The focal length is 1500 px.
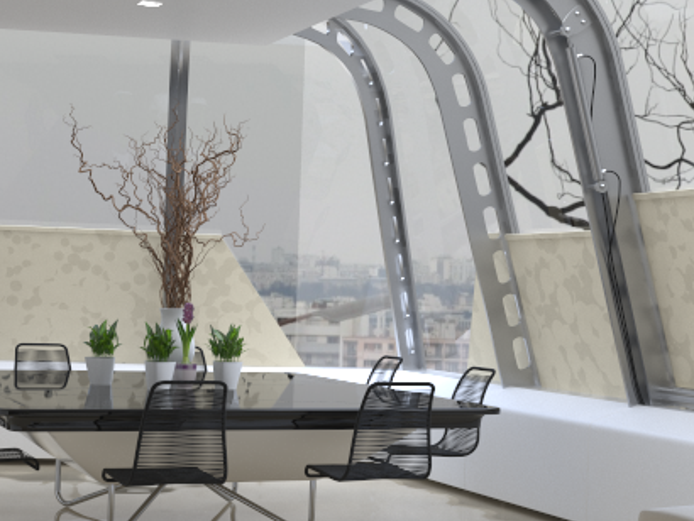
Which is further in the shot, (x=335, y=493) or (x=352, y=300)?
(x=352, y=300)

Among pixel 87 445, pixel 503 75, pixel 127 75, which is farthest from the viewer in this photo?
pixel 127 75

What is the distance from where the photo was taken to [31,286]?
1121cm

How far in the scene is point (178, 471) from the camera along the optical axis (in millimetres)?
7002

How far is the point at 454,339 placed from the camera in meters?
11.1

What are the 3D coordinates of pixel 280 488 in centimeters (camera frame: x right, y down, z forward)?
(-44, 152, 1001)

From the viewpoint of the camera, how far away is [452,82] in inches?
398

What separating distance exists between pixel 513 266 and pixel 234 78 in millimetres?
2628

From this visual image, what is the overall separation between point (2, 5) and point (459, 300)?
3889 mm

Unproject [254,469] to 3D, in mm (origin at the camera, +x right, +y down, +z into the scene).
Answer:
(-471, 1072, 7701)

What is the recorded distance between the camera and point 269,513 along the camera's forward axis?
27.0ft

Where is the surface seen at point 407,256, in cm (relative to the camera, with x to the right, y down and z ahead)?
(46, -3, 1148)

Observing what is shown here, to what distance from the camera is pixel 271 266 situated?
37.6ft

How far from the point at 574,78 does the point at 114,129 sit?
410 centimetres

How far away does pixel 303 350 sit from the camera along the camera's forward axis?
38.3 ft

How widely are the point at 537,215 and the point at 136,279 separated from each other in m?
3.33

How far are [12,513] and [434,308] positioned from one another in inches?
153

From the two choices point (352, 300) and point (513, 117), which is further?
point (352, 300)

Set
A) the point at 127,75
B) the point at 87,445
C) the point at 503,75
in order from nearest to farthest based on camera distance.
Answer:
the point at 87,445 < the point at 503,75 < the point at 127,75

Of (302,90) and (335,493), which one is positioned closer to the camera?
(335,493)

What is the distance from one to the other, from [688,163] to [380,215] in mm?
3661

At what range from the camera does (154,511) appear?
8.80 meters

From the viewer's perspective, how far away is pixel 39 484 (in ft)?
32.4
